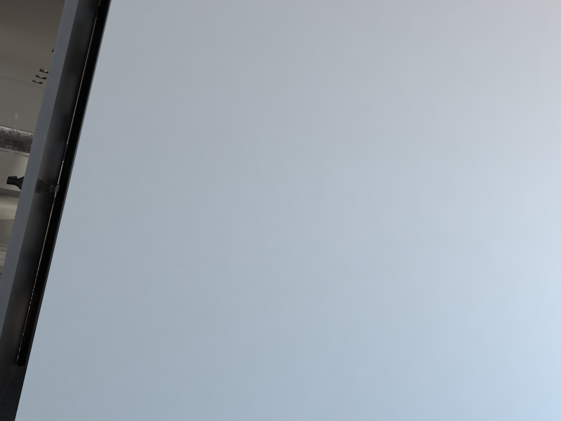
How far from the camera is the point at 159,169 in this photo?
1.45 m

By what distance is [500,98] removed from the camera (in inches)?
70.9

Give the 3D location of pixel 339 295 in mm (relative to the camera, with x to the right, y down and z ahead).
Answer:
(190, 271, 1654)

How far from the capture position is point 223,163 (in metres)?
1.50

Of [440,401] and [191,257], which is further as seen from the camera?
[440,401]

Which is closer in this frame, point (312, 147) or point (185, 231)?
point (185, 231)

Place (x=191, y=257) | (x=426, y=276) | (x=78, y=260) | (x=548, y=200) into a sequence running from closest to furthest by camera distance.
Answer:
(x=78, y=260)
(x=191, y=257)
(x=426, y=276)
(x=548, y=200)

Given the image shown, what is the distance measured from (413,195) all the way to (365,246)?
242 mm

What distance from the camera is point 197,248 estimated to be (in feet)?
4.91

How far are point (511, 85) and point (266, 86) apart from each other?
0.93m

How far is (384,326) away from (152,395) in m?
0.75

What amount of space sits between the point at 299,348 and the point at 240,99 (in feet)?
2.54

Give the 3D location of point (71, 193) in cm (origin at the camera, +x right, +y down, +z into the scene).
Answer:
(-53, -4, 138)

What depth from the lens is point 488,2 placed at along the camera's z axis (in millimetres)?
1750

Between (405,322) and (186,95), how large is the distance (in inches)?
40.1

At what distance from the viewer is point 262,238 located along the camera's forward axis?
1556 mm

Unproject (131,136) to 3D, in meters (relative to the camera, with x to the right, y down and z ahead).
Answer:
(-0.39, -0.20, 1.42)

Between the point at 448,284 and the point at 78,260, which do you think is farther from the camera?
the point at 448,284

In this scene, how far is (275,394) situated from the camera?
1.61 metres

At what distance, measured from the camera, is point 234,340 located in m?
1.55

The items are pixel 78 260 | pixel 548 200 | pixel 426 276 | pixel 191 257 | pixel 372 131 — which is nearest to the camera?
pixel 78 260

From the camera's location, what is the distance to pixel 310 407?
65.1 inches

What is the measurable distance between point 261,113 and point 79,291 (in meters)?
0.69
